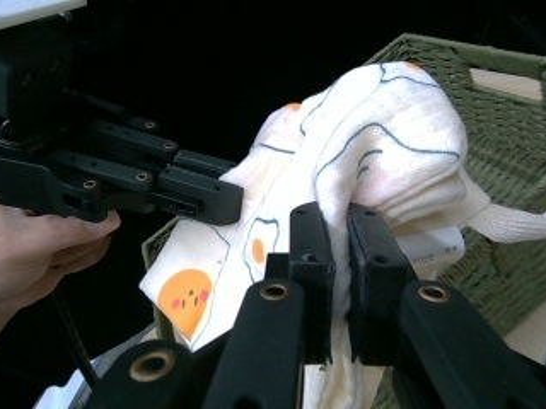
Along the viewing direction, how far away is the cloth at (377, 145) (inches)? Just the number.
4.6
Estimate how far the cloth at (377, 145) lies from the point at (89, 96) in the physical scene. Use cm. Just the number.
17.7
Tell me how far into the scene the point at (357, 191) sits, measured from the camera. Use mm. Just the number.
117
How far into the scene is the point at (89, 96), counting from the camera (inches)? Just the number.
8.6
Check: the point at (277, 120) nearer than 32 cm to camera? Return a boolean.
true
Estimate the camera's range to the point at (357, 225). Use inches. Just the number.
3.6
